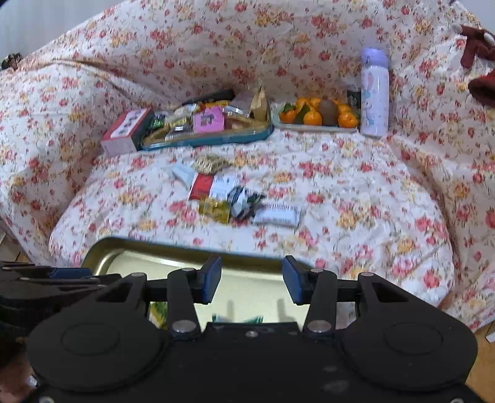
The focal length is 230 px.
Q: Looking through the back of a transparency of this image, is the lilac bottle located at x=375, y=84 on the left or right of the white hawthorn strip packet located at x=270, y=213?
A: Left.
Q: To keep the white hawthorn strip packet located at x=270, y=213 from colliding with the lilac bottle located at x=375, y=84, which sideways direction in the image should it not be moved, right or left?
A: Right.
